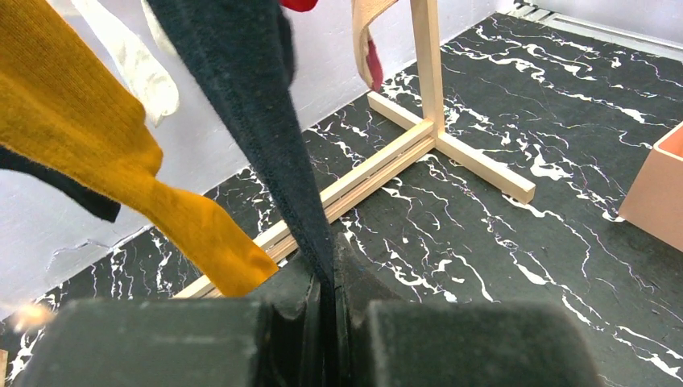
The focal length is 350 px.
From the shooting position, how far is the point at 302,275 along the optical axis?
0.09 m

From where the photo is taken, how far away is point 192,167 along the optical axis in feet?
1.61

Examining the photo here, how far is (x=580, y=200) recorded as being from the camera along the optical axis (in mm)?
346

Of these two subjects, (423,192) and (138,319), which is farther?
(423,192)

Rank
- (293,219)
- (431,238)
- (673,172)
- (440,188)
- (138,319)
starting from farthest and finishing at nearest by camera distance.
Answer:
(440,188) > (431,238) > (673,172) > (293,219) > (138,319)

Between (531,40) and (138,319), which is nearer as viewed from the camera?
(138,319)

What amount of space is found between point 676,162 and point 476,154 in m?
0.17

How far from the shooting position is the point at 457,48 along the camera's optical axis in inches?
22.42

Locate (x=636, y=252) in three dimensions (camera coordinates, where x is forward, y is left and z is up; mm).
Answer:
(302, -265, -49)

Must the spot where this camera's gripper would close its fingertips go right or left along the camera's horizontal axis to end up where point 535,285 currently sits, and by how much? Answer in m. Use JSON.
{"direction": "right", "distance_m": 0.181}

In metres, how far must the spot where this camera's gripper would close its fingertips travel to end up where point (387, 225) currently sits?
0.25

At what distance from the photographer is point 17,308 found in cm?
47.2

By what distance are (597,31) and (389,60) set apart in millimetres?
306

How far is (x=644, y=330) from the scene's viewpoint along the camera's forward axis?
26.6 cm

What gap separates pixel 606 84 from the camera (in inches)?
16.98

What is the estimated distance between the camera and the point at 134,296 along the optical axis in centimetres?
43.2

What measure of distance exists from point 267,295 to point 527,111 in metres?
0.46

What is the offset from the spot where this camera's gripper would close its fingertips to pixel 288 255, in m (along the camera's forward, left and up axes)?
(0.256, 0.052, -0.051)

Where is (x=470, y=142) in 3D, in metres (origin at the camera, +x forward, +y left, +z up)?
(0.435, -0.170, 0.068)

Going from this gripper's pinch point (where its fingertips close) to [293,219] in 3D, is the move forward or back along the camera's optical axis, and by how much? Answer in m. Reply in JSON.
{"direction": "back", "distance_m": 0.060}

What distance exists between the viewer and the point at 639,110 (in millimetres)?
393

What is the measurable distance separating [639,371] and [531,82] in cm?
36.0

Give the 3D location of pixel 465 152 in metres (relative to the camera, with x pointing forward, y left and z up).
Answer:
(0.399, -0.149, 0.051)

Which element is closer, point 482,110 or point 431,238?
point 431,238

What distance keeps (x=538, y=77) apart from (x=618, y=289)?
30.6 cm

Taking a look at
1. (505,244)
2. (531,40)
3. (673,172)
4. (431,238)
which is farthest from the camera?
(531,40)

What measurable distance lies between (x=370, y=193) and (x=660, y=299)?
0.28 metres
